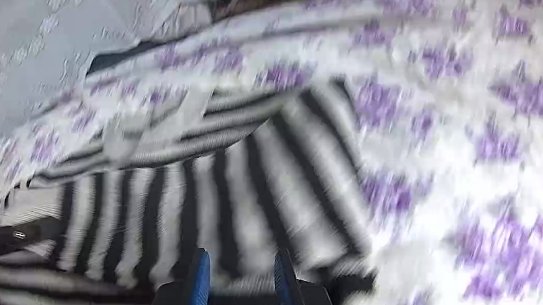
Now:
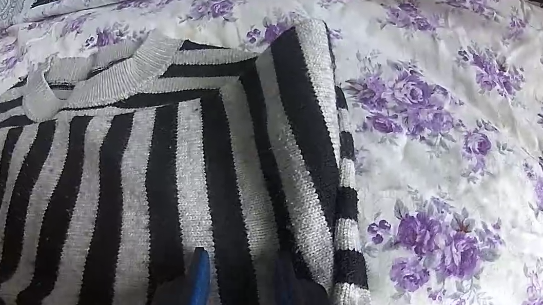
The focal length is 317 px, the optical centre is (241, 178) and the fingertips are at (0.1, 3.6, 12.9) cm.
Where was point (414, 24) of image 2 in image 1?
[374, 40]
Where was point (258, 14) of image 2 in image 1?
[261, 61]
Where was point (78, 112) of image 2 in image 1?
[148, 153]
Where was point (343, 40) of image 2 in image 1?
[318, 71]
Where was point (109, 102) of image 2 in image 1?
[170, 142]
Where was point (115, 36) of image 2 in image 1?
[164, 94]
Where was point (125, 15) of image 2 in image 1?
[168, 76]
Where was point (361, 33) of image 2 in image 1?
[333, 61]
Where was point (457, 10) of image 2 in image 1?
[409, 18]
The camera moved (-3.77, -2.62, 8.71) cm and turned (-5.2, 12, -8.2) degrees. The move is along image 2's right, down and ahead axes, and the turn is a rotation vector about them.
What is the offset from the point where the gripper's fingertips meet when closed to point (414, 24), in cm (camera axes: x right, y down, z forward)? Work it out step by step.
Match in image 1: (374, 40)
Lens distortion: too large to triangulate
Depth by eye ≈ 19.1 cm
Right of the camera ≈ 12.9 cm
Down from the camera ≈ -11.5 cm
Offset = (right, down, depth) − fingertips = (12.9, -11.5, 19.1) − (0.1, 3.6, 12.9) = (12.8, -15.1, 6.2) cm
Would closing now pinch that exact spot? no
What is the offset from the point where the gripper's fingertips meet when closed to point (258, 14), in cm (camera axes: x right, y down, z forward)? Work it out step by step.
Match in image 1: (261, 61)
Lens distortion: significant, but it mostly cancels in the depth
Without the rotation = (261, 61) rotated by (5.2, -12, 8.2) degrees = (213, 26)
Disparity in x = 213 − 258 = -45 px
Pixels from centre = 213 − 241 = -28 px
Depth = (focal length × move right − pixels from centre × move ahead) ÷ disparity = (317 × (-3.77) − (-28) × 8.71) ÷ (-45) = (-1195.09 − (-243.88)) ÷ (-45) = -951.21 ÷ (-45) = 21.1 cm
Right of the camera ≈ 1.3 cm
Down from the camera ≈ -12.0 cm
Offset = (right, down, depth) − fingertips = (1.3, -12.0, 21.1) − (0.1, 3.6, 12.9) = (1.2, -15.6, 8.2) cm
Would closing now pinch that exact spot? no
